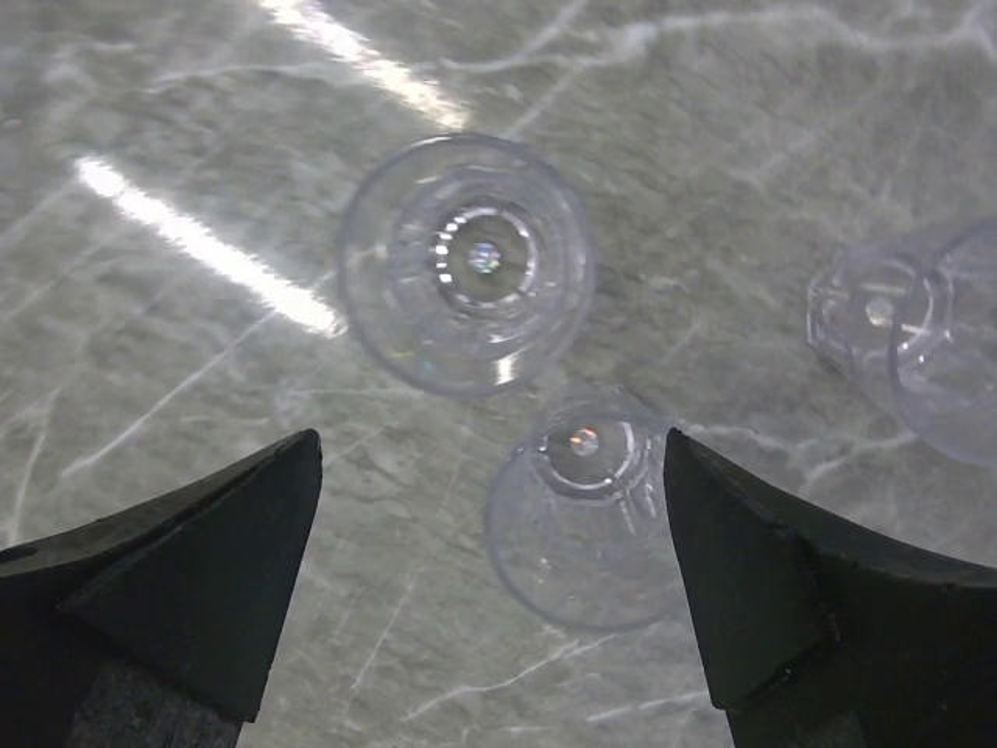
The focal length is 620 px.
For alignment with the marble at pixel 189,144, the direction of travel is left.
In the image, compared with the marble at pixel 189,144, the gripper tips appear lower.
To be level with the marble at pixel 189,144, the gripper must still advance 174 mm.
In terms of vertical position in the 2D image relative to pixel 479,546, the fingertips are further up.
